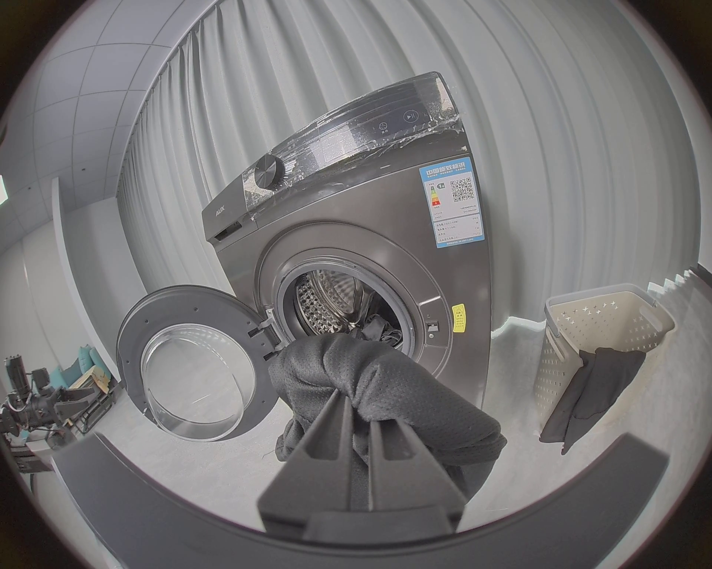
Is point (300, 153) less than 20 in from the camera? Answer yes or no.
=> Yes.
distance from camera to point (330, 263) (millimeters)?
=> 334 mm.
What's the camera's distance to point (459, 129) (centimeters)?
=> 17.6 cm.
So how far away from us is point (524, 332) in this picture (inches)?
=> 28.3 in.
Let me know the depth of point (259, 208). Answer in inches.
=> 12.8 in.
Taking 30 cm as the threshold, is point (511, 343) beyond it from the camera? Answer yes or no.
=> Yes.
